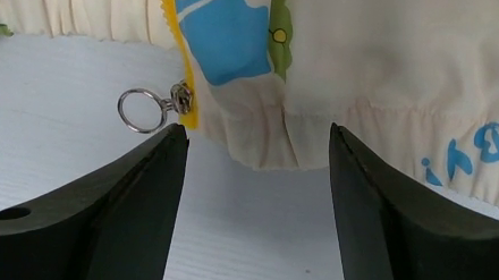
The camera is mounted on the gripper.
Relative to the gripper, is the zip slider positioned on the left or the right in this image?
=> left
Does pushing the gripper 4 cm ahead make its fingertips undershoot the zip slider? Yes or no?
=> no
